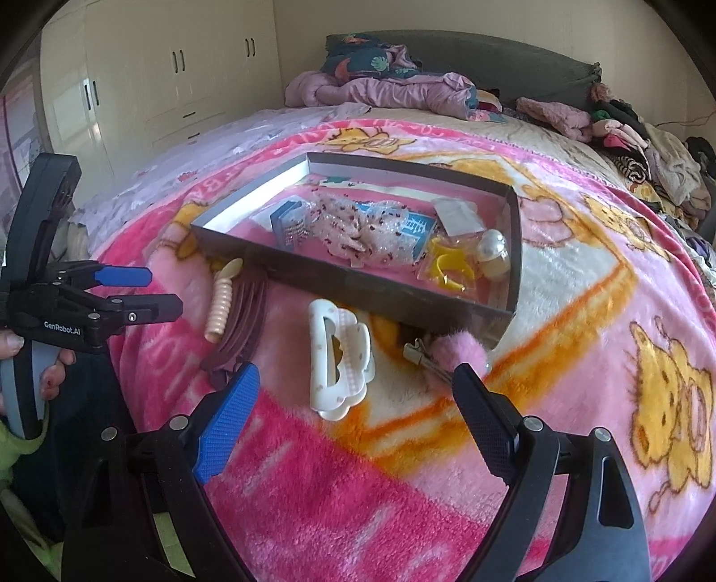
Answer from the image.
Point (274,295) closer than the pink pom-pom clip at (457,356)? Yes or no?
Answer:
No.
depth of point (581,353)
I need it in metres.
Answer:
Roughly 0.153 m from the viewpoint.
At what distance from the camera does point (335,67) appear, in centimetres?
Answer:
It's roughly 114.2 cm from the lens.
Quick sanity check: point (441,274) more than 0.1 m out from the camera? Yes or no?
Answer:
Yes.
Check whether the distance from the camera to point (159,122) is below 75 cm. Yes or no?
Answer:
No.
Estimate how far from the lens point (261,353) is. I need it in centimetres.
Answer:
Approximately 18.9 cm.
